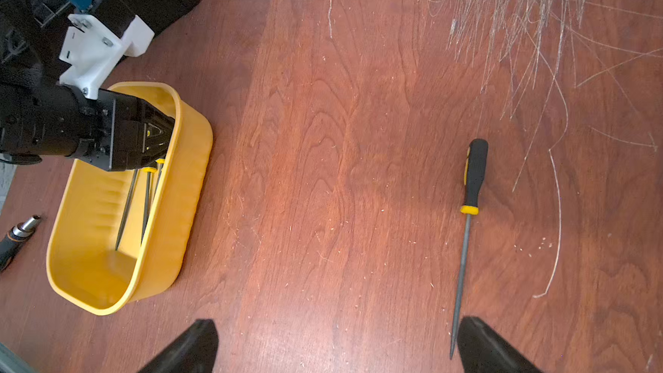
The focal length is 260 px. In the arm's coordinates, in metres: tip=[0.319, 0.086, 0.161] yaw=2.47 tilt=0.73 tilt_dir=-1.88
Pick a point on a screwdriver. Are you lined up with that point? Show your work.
Screwdriver: at (476, 163)
Spot straight below the gripper: (390, 282)
Error right in the picture ~ 0.078 m
Error up in the picture ~ 0.095 m
Picture right, in the arm's axes = (cos(yaw), sin(yaw)) = (cos(2.47), sin(2.47)) = (-0.783, 0.622)
Picture up, in the arm's axes = (-sin(yaw), cos(yaw)) = (-0.622, -0.783)
Move = error right * picture right + error up * picture up = 0.078 * (-0.783, 0.622) + 0.095 * (-0.622, -0.783) = (-0.120, -0.026) m
Goal = tip + move = (0.319, 0.086) + (-0.120, -0.026) = (0.199, 0.060) m
Distance to move = sqrt((-0.120)**2 + (-0.026)**2) = 0.123 m
Lined up (within 0.02 m)? 0.123 >= 0.02, so no
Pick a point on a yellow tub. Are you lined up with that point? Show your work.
Yellow tub: at (99, 277)
Spot straight below the gripper: (390, 282)
Error right in the picture ~ -0.367 m
Error up in the picture ~ -0.008 m
Picture right, in the arm's axes = (cos(yaw), sin(yaw)) = (cos(2.47), sin(2.47)) = (-0.783, 0.622)
Picture up, in the arm's axes = (-sin(yaw), cos(yaw)) = (-0.622, -0.783)
Move = error right * picture right + error up * picture up = -0.367 * (-0.783, 0.622) + (-0.008) * (-0.622, -0.783) = (0.292, -0.222) m
Goal = tip + move = (0.319, 0.086) + (0.292, -0.222) = (0.611, -0.136) m
Distance to move = sqrt(0.292**2 + (-0.222)**2) = 0.367 m
Lined up (within 0.02 m)? 0.367 >= 0.02, so no
